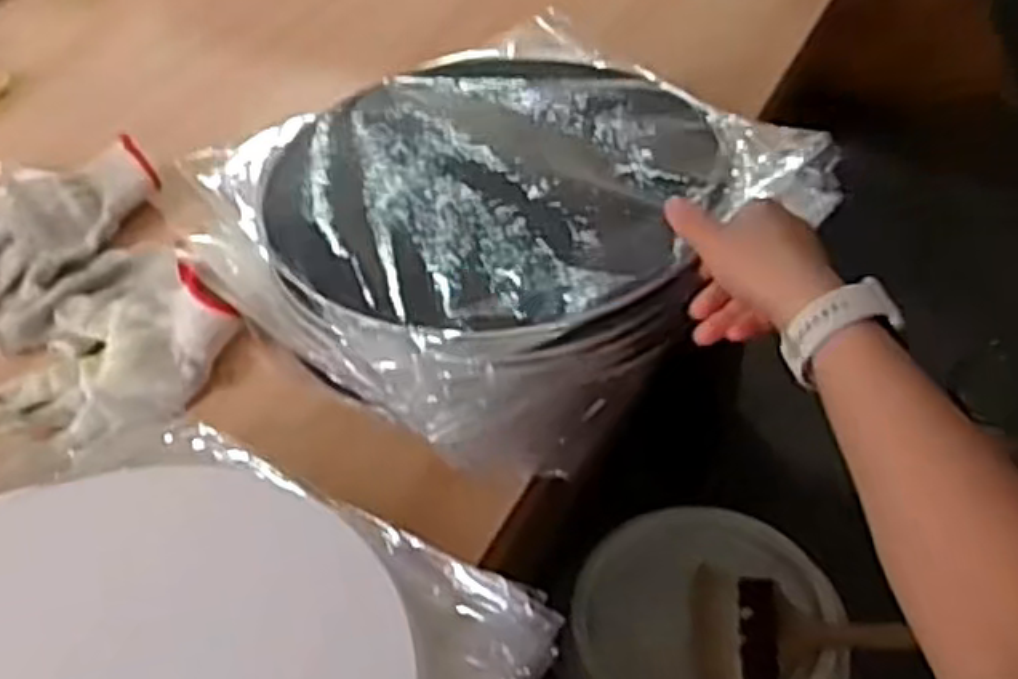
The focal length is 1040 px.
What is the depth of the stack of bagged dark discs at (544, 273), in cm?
71.4
